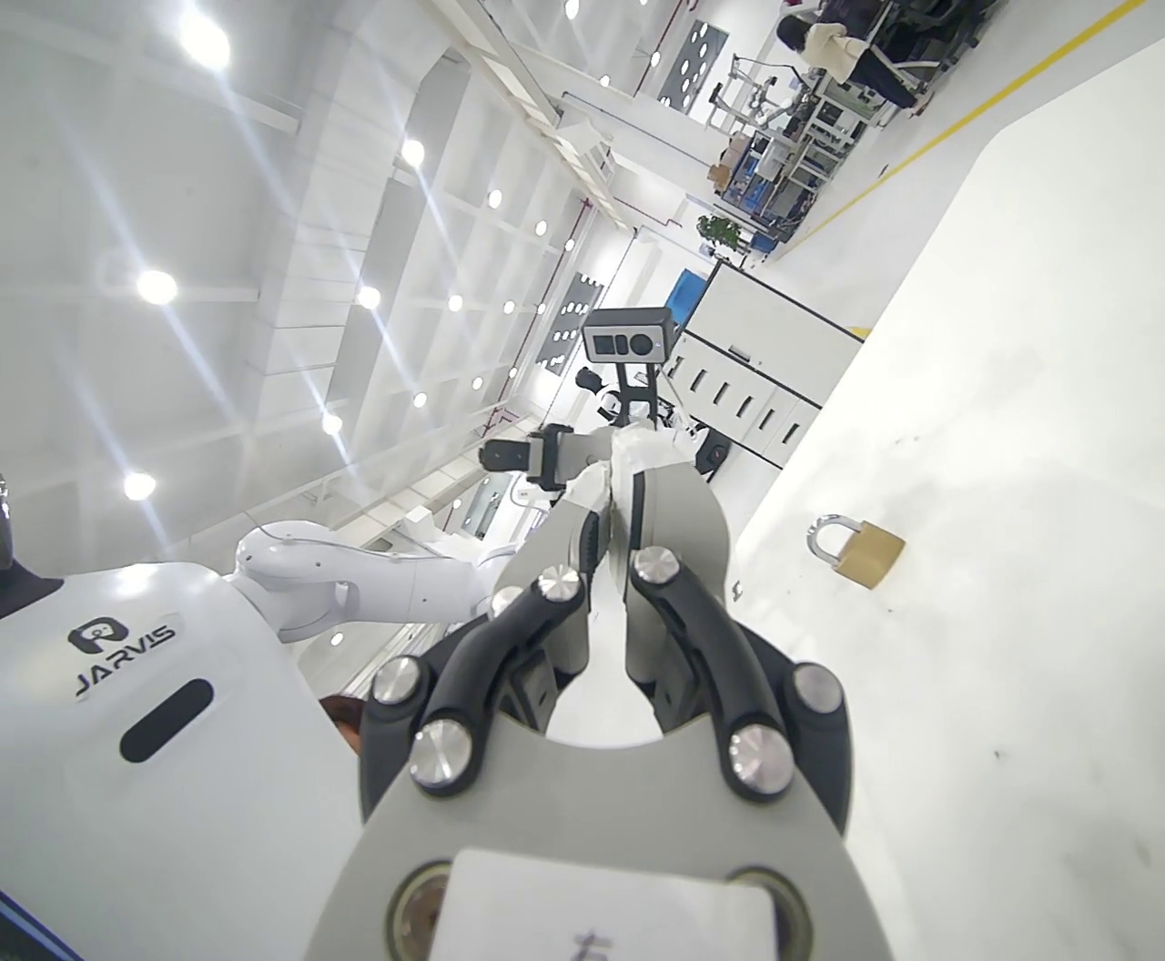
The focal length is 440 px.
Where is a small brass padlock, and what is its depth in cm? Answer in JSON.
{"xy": [871, 549], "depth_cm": 31.7}
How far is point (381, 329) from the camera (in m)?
4.136
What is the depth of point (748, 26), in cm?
526.1
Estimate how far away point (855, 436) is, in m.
0.460
